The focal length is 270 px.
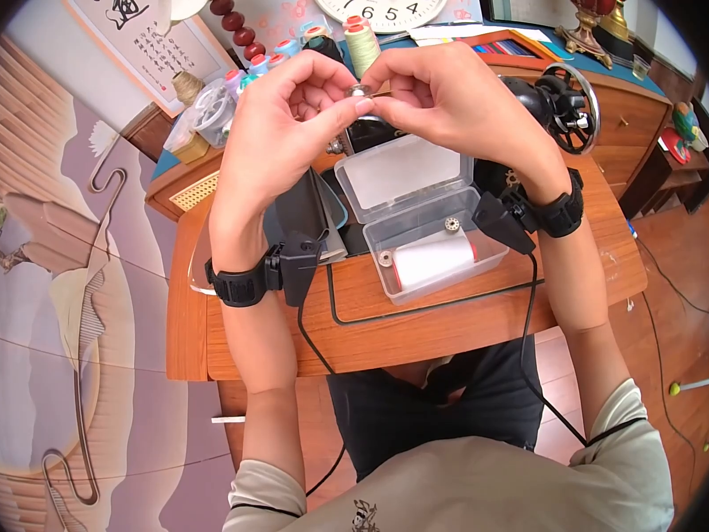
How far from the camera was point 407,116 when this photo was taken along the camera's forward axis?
15.8cm

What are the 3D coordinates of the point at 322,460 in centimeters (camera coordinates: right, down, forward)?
(-12.0, 78.9, 90.1)

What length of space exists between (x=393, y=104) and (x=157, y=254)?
105.2 centimetres

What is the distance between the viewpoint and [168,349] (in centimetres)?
48.0

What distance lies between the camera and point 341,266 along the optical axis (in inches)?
16.21

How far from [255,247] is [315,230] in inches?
6.36

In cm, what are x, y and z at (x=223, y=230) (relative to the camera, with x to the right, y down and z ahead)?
(-8.8, -2.5, 16.8)

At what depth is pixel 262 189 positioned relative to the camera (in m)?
0.161

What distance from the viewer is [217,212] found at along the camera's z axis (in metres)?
0.165

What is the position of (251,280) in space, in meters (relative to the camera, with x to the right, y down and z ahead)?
(-0.082, 0.011, 0.205)

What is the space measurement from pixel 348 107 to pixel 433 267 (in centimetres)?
22.0

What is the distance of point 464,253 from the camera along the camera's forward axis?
32.2cm

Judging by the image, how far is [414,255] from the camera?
0.327 meters

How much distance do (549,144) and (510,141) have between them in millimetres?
36

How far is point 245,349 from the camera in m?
0.249

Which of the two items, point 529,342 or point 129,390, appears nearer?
point 529,342

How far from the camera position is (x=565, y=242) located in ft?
0.573

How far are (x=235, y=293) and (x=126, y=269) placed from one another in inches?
36.50

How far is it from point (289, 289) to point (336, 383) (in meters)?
0.476
